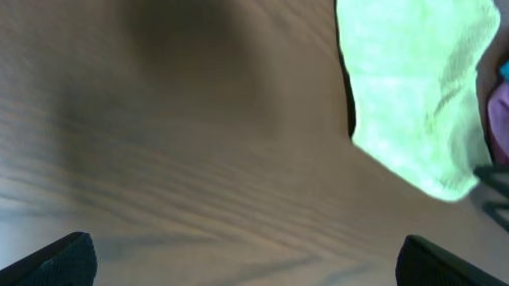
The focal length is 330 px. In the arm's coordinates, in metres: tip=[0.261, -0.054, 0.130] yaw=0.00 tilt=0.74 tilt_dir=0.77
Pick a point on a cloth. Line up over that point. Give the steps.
Cloth: at (417, 20)
Where the gripper would land: (119, 192)
Error right in the image ≈ 0.337 m
Error up in the image ≈ 0.184 m
Image right, in the arm's axes = (cos(yaw), sin(yaw)) = (cos(0.00), sin(0.00)) = (1.000, 0.000)
Image up, in the arm's axes = (-sin(yaw), cos(yaw)) = (0.000, 1.000)
Move = error right · image right + error up · image up = 0.337 · (1.000, 0.000) + 0.184 · (0.000, 1.000) = (0.337, 0.184) m
Target = tip + move = (0.261, -0.054) + (0.337, 0.184) = (0.598, 0.130) m
Length of the move = √(0.337² + 0.184²) = 0.384 m
Lined up before moving (within 0.02 m)? 0.384 ≥ 0.02, so no
